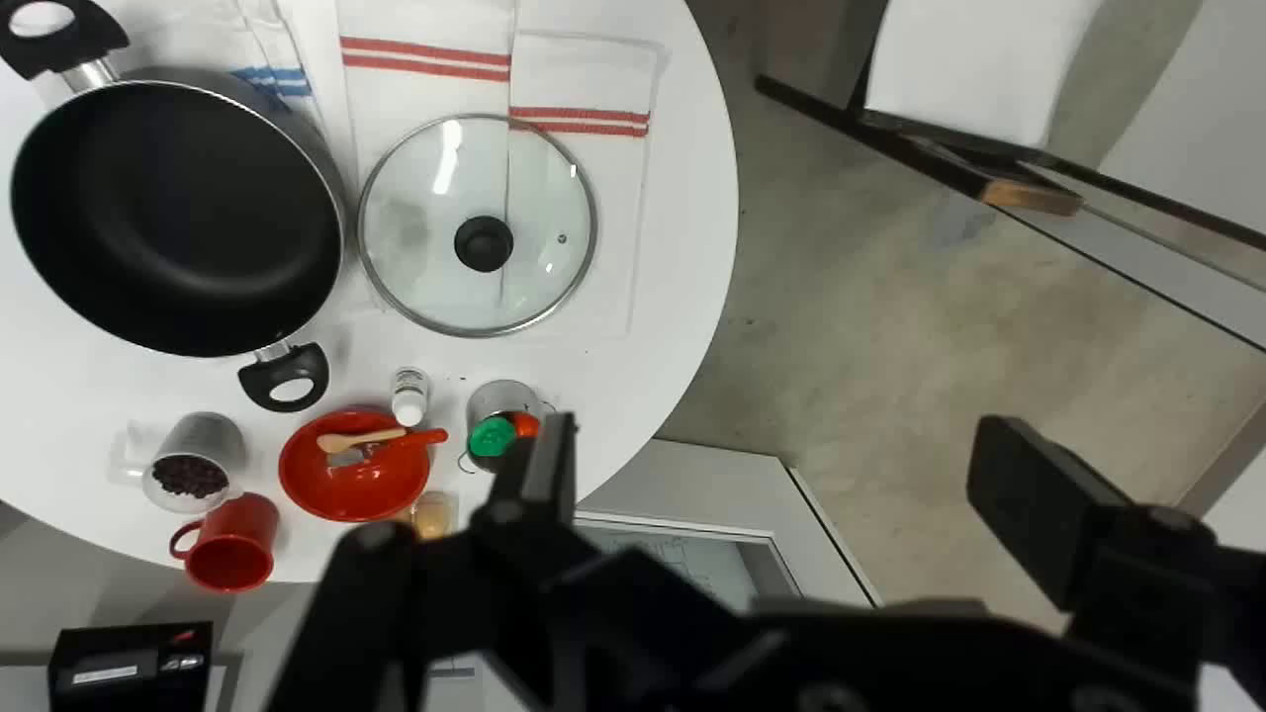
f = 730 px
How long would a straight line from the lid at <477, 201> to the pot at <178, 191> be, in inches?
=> The distance is about 10.7 in.
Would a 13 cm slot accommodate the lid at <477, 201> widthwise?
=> No.
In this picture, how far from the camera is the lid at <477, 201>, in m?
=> Approximately 0.742 m.
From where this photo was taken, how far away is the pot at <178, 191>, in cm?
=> 67.8 cm.
